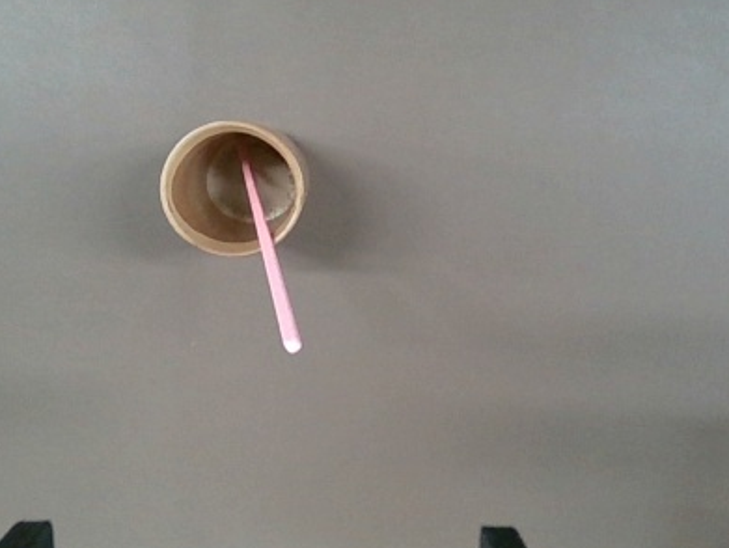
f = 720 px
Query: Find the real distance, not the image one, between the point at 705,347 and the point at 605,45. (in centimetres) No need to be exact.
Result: 24
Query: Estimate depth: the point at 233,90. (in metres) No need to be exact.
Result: 0.53
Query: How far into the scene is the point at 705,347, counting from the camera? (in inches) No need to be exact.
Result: 22
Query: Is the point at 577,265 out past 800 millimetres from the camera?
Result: no
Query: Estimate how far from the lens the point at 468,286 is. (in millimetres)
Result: 557
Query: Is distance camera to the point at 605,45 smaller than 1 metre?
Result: yes
